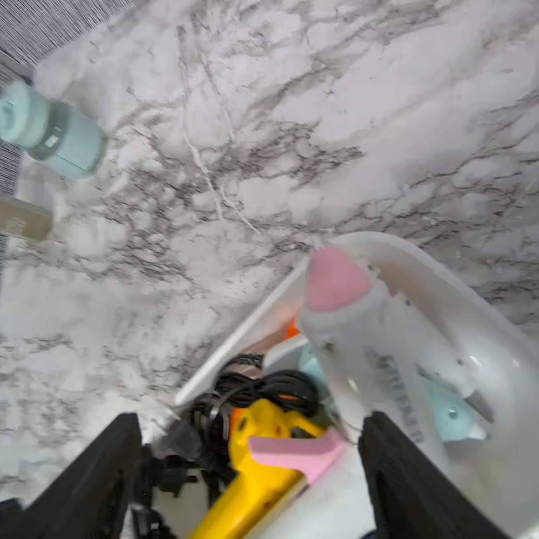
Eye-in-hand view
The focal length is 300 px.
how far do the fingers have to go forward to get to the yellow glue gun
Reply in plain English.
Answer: The along-axis distance from the fingertips to the yellow glue gun works out to 2.7 centimeters.
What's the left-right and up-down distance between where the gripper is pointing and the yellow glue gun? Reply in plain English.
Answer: To center the yellow glue gun on the tool axis, the gripper moves 0.5 centimeters to the right and 7.3 centimeters down.
